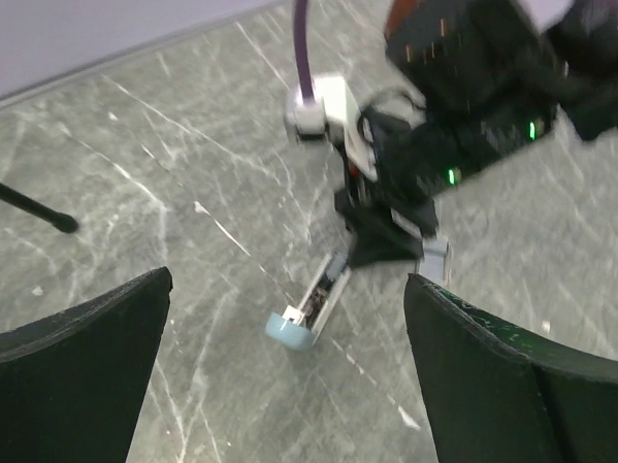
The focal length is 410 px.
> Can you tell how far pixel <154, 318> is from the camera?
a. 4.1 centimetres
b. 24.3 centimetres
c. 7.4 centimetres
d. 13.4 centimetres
d. 13.4 centimetres
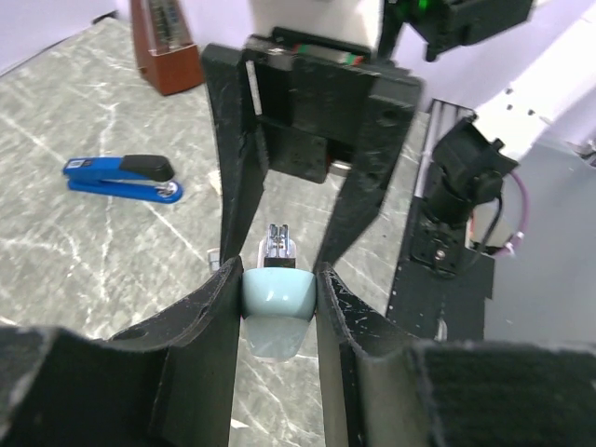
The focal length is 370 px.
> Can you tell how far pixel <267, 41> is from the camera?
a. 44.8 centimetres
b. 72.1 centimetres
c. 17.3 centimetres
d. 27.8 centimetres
c. 17.3 centimetres
